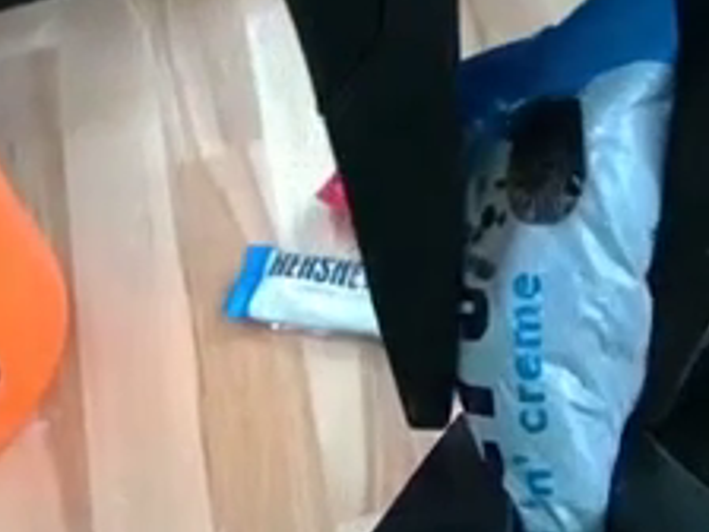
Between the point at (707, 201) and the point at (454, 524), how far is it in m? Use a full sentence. The point at (454, 524) and the point at (707, 201) sit about 0.035 m from each other.
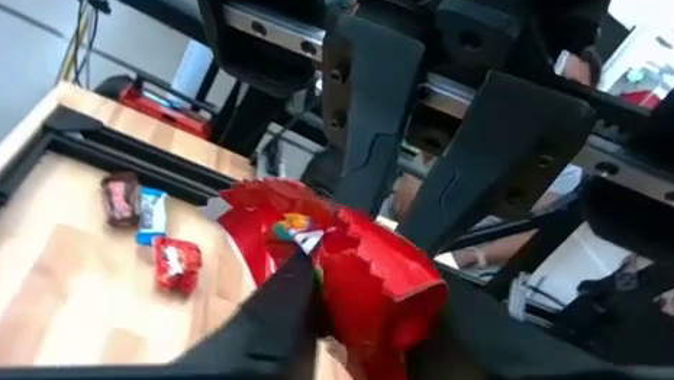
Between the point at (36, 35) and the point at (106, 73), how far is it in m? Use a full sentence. The point at (106, 73) and the point at (36, 35) sit about 0.662 m from each other.
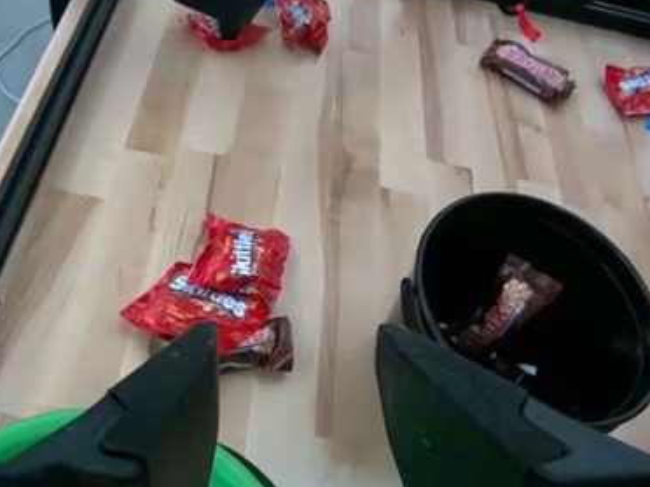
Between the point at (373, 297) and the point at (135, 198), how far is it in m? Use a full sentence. The point at (135, 198) and the point at (373, 297) sit about 0.199 m from each other.
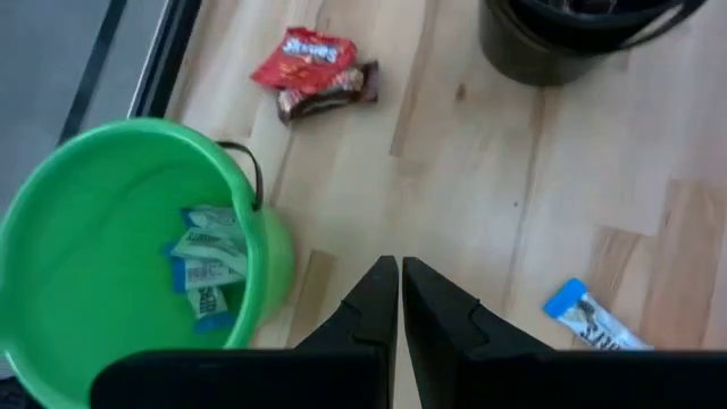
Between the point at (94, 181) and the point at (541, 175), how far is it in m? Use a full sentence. The point at (541, 175) and the point at (94, 181) sit about 0.327 m from each other.
